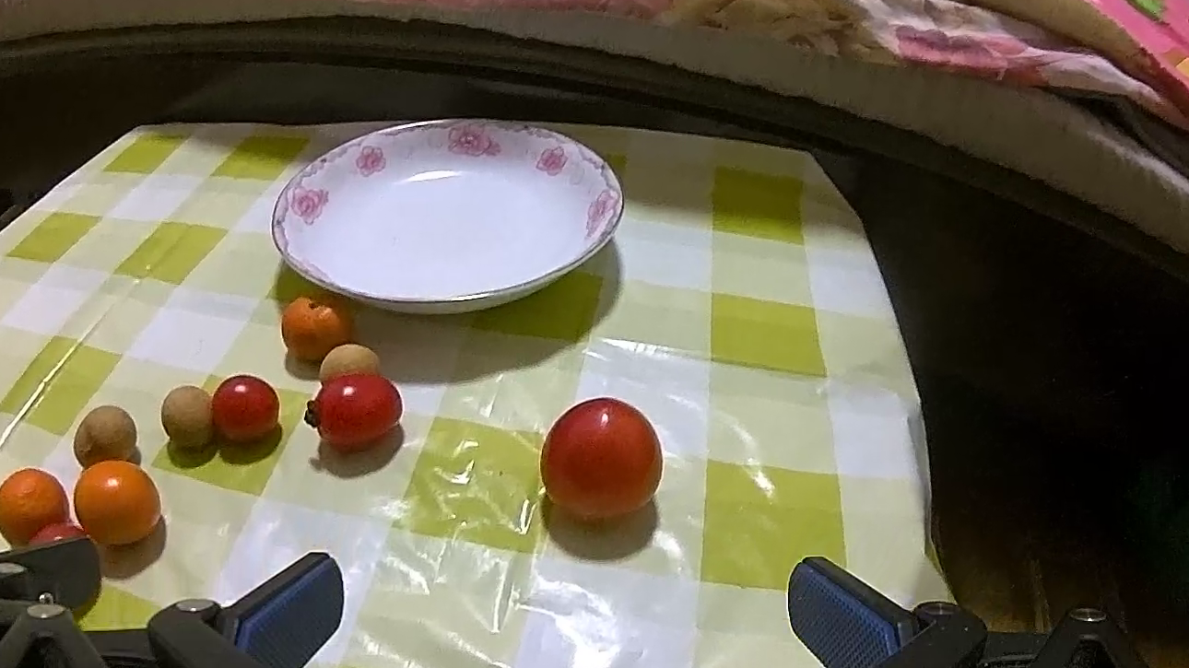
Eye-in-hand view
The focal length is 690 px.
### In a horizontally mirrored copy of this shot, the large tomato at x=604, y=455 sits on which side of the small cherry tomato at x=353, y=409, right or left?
left

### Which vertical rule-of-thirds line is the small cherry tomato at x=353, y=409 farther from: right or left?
right

